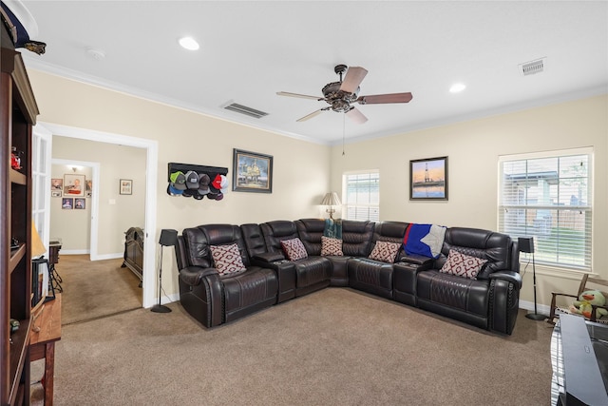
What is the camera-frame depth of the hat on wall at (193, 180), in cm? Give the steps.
Edges: (192, 170), (192, 189)
Actual size parallel to the image plane: about 25.3 cm
Size in the image = 189 - 170 = 19 px
Focal length: about 280 px
Depth = focal length * actual size / size in the image = 280 * 25.3 / 19 = 372.8 cm
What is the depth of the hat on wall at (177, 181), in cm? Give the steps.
Edges: (178, 171), (178, 190)
Actual size parallel to the image plane: about 25.3 cm
Size in the image = 190 - 171 = 19 px
Depth = focal length * actual size / size in the image = 280 * 25.3 / 19 = 372.8 cm
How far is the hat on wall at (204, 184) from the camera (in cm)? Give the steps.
Edges: (204, 173), (204, 195)
Actual size parallel to the image plane: about 30.6 cm
Size in the image = 195 - 173 = 22 px
Depth = focal length * actual size / size in the image = 280 * 30.6 / 22 = 389.5 cm
